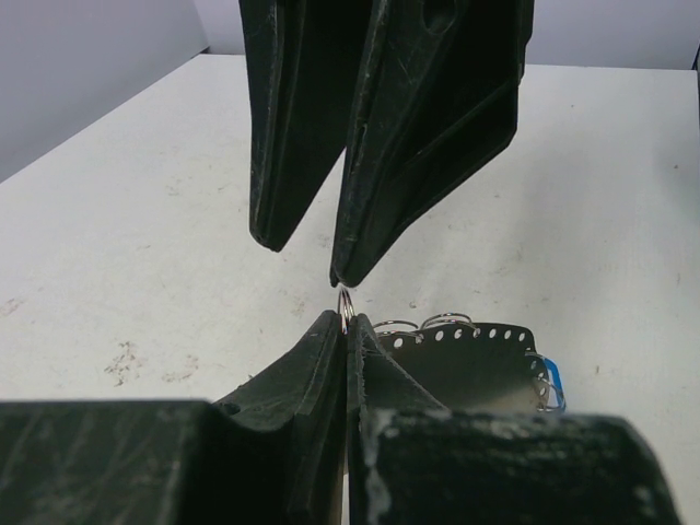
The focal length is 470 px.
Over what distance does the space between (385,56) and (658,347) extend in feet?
0.828

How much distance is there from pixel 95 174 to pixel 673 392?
573 millimetres

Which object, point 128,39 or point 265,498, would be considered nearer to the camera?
point 265,498

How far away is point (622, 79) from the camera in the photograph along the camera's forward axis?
51.1cm

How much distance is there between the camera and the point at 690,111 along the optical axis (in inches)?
17.57

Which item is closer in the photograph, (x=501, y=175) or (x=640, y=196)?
(x=640, y=196)

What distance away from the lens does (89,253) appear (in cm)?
43.3

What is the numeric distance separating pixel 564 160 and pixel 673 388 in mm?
233

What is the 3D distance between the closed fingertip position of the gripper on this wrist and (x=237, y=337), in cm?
20.1

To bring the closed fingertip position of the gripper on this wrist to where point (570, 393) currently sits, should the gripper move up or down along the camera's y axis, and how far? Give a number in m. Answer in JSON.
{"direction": "down", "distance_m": 0.055}

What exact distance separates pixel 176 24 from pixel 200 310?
617 mm

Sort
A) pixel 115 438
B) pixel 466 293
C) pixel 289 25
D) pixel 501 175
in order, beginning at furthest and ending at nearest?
pixel 501 175 > pixel 466 293 > pixel 289 25 > pixel 115 438

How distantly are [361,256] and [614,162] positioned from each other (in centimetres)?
36.1

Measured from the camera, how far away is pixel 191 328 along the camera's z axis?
1.131ft

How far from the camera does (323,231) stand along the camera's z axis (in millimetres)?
400

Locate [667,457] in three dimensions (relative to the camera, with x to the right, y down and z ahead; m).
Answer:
(0.159, 0.098, 0.229)

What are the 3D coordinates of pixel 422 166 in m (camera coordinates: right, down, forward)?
(0.023, -0.030, 0.151)

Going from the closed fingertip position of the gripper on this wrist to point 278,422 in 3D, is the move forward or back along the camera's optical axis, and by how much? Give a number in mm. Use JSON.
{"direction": "back", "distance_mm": 87}

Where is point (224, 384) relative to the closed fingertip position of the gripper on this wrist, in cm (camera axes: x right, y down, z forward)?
(-7.9, 5.9, 15.5)

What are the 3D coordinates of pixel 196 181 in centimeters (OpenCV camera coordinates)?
(-15.9, -8.4, 49.6)

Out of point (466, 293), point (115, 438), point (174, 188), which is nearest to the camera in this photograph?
point (115, 438)

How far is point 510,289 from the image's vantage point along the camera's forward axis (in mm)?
323

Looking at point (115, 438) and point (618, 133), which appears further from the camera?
point (618, 133)

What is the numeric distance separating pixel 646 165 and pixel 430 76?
1.203 ft

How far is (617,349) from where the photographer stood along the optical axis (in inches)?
10.88

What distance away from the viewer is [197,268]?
392 millimetres

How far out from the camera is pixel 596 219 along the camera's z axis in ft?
1.180
